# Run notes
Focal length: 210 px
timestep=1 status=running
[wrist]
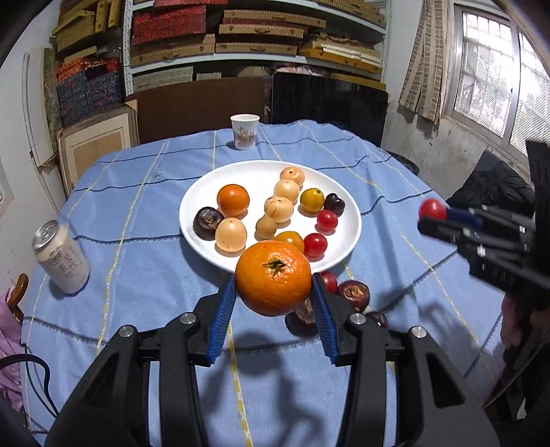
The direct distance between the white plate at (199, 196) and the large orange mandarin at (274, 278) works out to 0.247 metres.
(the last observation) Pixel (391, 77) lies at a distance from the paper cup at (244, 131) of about 1.669 metres.
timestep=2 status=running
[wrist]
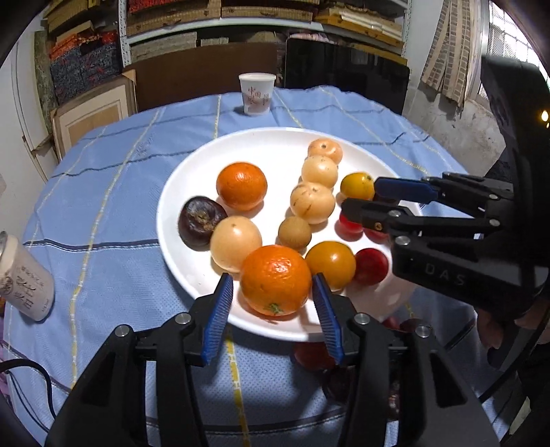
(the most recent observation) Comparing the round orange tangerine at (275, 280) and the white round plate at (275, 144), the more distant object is the white round plate.
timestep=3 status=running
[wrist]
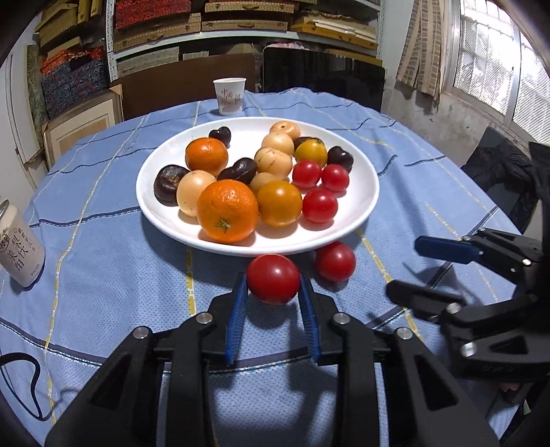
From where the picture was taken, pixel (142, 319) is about 0.122 metres away.
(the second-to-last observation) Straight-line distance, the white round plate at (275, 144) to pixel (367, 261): 0.191 metres.
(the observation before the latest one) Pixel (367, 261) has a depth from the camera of 0.144 metres.
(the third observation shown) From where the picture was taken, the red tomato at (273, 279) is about 0.108 metres away.
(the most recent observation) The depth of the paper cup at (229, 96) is 0.385 metres.
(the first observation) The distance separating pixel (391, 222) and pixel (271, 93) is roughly 1.192 metres.
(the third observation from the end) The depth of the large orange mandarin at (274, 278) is 0.103 metres.
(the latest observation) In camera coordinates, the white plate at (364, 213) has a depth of 0.154 metres.
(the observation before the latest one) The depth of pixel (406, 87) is 1.127 metres.
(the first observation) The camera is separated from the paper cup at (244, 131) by 0.477 metres.
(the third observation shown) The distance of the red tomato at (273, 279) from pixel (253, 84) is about 1.347 metres.
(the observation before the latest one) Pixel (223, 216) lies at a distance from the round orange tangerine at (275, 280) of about 0.081 metres.
